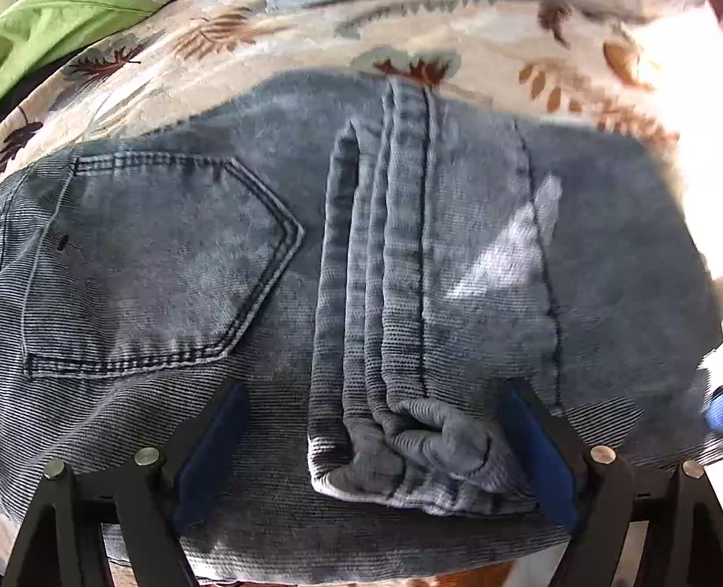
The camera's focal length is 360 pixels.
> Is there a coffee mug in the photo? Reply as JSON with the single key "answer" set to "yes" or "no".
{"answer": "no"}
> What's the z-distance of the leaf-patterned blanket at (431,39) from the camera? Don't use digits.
twenty-six centimetres
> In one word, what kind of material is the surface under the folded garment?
Fabric
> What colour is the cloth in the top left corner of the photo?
The cloth in the top left corner is green.
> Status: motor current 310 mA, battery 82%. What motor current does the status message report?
The reported motor current is 310 mA.
